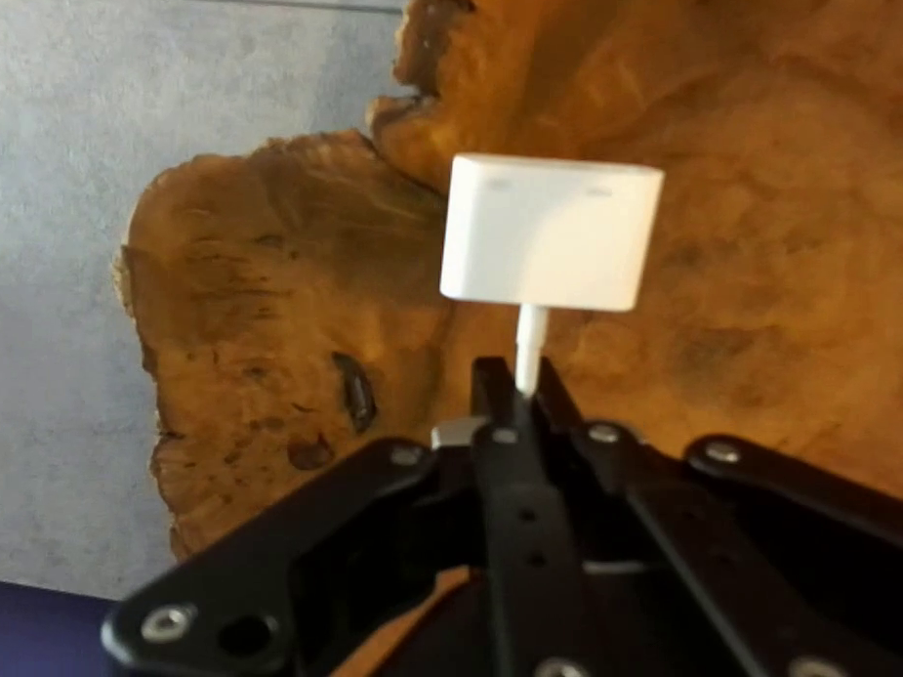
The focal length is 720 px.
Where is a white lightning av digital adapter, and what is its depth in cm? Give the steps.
Pixel: (549, 232)
Edges: (442, 267), (639, 288)
Size in pixels = √((639 - 442)² + (288 - 267)²) = 198 px
Physical size ≈ 3.7 cm
Depth = focal length × physical size / size in pixels = 720 × 3.7 / 198 = 13.5 cm
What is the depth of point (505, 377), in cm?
15.7
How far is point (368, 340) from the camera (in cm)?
21.6
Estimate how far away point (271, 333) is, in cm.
20.7
